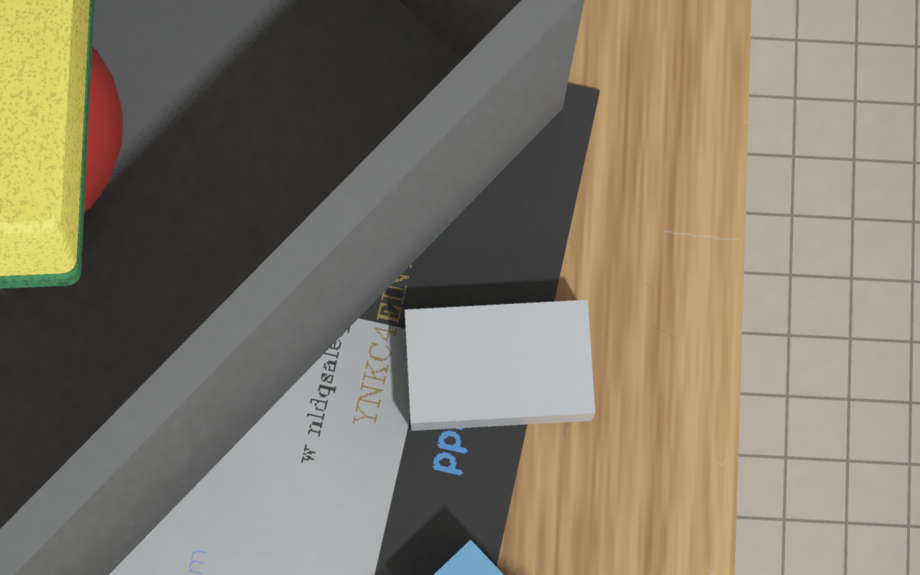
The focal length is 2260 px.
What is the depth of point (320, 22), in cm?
71.5
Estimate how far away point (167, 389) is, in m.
0.575
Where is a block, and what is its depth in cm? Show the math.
Pixel: (499, 365)
Opposite edges: (408, 370), (590, 360)
Size in the image = √((590 - 408)² + (370 - 360)²) = 182 px
Real size ≈ 5.5 cm
Depth = focal length · real size / size in the image = 2260 · 5.5 / 182 = 68.3 cm
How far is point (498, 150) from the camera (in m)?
0.675
